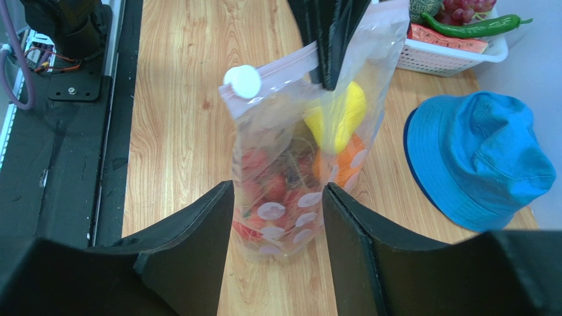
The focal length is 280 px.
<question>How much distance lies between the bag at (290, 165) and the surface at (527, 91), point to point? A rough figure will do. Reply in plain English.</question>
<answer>The distance is about 58 cm.</answer>
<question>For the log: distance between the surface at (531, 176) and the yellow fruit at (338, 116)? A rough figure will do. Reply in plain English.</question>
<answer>approx 40 cm</answer>
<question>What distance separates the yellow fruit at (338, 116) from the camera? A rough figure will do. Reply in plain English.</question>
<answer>The camera is 20 cm from the yellow fruit at (338, 116).</answer>
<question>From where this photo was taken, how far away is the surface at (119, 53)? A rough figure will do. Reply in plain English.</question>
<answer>50 cm from the camera.</answer>
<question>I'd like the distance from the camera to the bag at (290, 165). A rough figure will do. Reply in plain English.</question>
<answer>Approximately 20 cm.</answer>
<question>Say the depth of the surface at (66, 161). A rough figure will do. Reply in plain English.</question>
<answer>It's about 40 cm away.</answer>
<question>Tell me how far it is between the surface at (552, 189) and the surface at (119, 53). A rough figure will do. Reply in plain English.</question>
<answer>Straight line: 80 cm.</answer>
